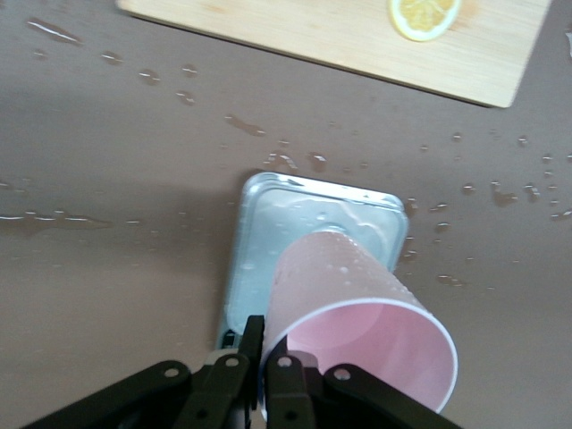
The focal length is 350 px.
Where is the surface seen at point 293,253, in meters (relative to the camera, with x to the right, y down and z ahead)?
(0.003, 0.019, 0.193)

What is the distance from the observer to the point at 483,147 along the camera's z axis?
1.094 feet

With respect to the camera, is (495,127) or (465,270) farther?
(465,270)

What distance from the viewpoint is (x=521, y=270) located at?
1.273 ft

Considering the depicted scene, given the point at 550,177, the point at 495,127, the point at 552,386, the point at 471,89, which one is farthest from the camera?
the point at 552,386

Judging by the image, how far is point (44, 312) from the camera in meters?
0.325

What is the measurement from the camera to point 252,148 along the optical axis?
304 mm

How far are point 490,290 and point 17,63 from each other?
495 millimetres

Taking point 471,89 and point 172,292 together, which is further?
point 172,292

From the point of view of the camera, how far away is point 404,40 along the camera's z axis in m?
0.278

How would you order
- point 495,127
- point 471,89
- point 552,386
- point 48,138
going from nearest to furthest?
point 48,138 → point 471,89 → point 495,127 → point 552,386

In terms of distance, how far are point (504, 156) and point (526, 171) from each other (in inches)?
1.27

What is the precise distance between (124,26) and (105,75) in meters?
0.040

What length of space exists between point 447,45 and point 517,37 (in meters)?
0.064

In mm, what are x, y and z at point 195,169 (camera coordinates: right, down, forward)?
(-82, -43, 302)

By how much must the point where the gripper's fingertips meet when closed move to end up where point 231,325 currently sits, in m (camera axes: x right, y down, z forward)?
(-0.042, 0.036, 0.152)

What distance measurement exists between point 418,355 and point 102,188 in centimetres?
27.5

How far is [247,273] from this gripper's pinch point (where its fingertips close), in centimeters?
13.8

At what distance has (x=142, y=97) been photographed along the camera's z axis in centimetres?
27.8

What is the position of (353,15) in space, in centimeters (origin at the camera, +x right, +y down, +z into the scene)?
(5.0, -15.7, 26.6)

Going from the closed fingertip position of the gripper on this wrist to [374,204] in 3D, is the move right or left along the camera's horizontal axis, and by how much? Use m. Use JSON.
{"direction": "right", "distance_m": 0.083}

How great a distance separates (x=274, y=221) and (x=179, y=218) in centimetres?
9.2

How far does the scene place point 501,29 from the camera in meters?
0.287

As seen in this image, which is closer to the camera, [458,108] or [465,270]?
[458,108]

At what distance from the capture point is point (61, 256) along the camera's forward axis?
310 mm

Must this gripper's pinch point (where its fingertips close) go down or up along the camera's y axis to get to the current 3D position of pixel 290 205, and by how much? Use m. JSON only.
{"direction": "up", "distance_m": 0.073}

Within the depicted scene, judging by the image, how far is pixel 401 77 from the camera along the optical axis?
28.9 cm
